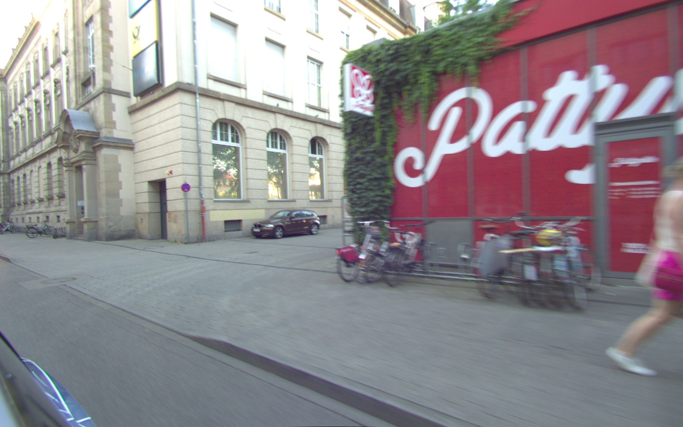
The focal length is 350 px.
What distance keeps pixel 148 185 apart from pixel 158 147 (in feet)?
7.79

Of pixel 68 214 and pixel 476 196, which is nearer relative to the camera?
pixel 476 196

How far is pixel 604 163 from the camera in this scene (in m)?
5.84

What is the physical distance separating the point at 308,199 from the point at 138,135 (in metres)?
10.2

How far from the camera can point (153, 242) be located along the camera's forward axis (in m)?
18.4

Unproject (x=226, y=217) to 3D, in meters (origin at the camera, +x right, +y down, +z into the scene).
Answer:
(-5.58, 0.26, 18.05)

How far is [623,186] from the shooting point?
5.71 m

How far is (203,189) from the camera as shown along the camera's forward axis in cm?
1715

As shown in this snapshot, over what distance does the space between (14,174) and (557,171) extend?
51.1 meters

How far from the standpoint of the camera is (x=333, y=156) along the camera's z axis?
2463 centimetres

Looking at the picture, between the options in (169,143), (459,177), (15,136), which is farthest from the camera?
(15,136)

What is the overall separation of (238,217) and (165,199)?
3543 mm

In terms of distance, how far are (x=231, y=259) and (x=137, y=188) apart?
1178 centimetres

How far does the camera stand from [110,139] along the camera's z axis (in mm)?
19153

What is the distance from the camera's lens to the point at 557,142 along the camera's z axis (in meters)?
6.26

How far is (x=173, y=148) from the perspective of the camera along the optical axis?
664 inches

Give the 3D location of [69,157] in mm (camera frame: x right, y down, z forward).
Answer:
(-16191, -3248, 21542)

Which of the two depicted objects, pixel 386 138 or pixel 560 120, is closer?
pixel 560 120

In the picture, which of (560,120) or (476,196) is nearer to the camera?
(560,120)

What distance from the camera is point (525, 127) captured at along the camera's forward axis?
655cm

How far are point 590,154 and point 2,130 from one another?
2185 inches

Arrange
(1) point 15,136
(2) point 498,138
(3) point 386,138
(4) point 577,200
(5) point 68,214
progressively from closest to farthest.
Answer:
(4) point 577,200, (2) point 498,138, (3) point 386,138, (5) point 68,214, (1) point 15,136

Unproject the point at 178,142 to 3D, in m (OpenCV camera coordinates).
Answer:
(-7.31, -3.16, 16.46)
